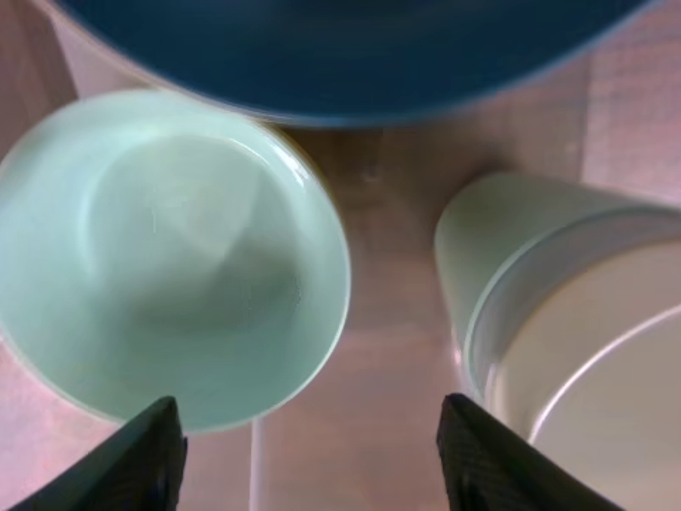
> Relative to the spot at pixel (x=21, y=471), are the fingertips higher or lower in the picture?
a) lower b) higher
b
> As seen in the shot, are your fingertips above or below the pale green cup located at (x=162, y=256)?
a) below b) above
a
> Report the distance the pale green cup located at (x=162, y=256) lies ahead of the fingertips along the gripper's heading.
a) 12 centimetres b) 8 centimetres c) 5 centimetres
a
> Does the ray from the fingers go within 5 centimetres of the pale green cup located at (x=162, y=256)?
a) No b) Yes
a
